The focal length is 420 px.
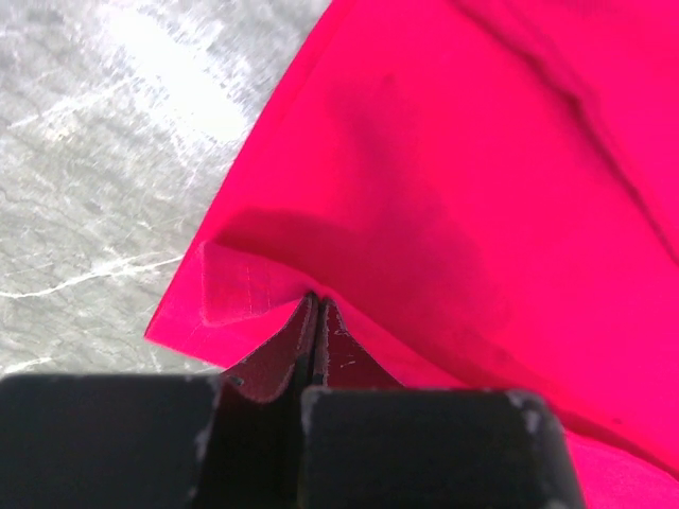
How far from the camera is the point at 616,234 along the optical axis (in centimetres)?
17.9

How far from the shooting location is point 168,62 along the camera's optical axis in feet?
0.464

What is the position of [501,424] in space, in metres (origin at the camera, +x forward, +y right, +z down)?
(0.031, 0.012, 0.013)

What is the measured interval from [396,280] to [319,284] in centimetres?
3.4

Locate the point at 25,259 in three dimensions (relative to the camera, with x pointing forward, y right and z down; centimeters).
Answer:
(17.9, -13.6, 0.1)

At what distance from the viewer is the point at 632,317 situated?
201mm

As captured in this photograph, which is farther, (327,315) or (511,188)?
(511,188)

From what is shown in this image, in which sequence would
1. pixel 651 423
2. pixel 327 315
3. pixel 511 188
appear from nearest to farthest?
pixel 327 315, pixel 511 188, pixel 651 423

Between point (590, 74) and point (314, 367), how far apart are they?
0.136 m

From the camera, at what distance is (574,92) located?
145 mm

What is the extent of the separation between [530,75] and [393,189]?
0.062 meters

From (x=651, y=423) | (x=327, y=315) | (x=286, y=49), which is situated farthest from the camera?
(x=651, y=423)

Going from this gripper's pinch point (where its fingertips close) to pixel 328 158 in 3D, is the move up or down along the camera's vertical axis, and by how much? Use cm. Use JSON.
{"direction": "up", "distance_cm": 5.5}

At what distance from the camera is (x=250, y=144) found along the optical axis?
15.5cm

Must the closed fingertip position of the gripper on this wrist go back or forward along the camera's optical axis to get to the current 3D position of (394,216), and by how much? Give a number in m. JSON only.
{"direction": "forward", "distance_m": 0.022}

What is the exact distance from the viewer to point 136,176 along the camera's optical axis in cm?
16.2

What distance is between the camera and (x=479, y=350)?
0.208 meters

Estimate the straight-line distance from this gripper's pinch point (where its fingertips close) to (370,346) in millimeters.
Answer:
59

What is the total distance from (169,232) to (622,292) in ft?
0.683

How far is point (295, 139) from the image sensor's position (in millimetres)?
154

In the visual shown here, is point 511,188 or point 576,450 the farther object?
point 576,450

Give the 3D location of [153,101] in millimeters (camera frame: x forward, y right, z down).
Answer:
(148, -66, -56)

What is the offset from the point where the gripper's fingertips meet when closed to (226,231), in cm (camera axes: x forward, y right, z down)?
(2.1, -4.0, -2.8)

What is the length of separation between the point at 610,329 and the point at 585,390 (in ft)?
0.134

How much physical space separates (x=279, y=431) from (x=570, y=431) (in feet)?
0.800

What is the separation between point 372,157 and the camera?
15.8cm

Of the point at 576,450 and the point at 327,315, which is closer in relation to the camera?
the point at 327,315
